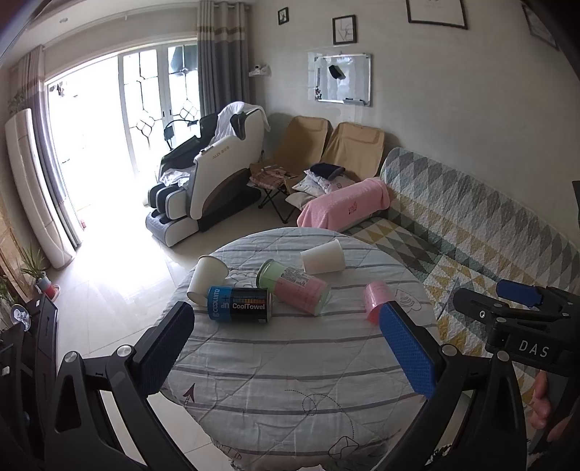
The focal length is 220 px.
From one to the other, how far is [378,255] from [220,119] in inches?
85.09

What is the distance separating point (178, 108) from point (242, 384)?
2923 mm

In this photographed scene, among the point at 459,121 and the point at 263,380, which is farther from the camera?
the point at 459,121

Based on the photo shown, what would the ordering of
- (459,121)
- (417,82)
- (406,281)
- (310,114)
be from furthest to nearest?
(310,114), (417,82), (459,121), (406,281)

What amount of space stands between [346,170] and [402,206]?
590 millimetres

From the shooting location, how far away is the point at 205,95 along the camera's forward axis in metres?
2.082

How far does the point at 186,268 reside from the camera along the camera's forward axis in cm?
157.0

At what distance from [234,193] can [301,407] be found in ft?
6.474

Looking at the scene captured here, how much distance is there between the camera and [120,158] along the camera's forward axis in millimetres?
2023

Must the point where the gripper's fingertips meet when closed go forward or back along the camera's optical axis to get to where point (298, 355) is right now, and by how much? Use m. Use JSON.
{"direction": "forward", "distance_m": 0.211}

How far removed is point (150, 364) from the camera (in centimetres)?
6.5

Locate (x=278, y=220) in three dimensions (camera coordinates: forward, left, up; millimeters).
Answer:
(2070, 58, 169)

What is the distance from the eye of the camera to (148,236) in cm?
191.4

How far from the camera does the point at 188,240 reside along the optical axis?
185.1cm

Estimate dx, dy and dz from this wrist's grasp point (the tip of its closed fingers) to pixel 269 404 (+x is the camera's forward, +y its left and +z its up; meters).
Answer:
(0.138, 0.023, -0.216)

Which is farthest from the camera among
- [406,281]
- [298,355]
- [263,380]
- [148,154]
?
[148,154]

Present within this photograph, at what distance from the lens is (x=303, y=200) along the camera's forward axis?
5.142 feet

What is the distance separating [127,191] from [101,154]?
24.38 inches

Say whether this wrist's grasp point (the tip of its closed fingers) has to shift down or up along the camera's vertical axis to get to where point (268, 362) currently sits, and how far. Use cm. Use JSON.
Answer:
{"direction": "down", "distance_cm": 17.3}

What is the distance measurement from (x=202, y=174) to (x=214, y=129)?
0.859 m

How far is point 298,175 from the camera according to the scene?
1992mm

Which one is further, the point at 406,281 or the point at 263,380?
the point at 406,281

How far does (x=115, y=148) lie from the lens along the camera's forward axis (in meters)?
1.928

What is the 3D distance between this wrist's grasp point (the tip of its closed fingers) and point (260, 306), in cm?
25.4

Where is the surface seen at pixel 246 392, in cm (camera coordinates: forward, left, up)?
(28.4, 6.0, -24.1)

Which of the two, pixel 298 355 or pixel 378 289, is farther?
pixel 378 289

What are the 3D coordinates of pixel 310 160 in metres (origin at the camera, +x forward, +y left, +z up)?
(1.960, -0.239, 0.717)
